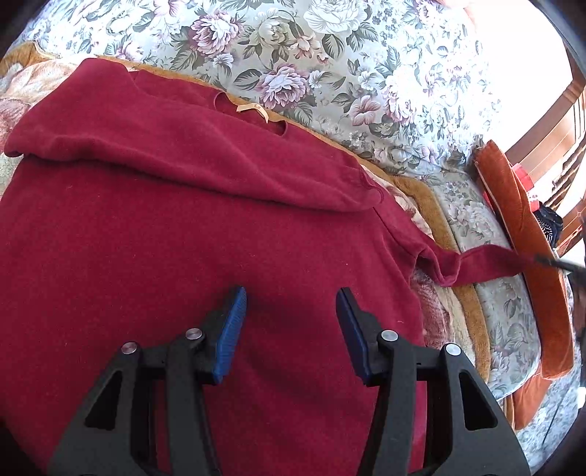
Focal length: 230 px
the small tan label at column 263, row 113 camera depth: 0.266 meters.
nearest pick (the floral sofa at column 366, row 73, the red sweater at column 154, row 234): The red sweater.
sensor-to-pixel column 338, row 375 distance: 0.120 meters.
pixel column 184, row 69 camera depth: 0.254 meters.
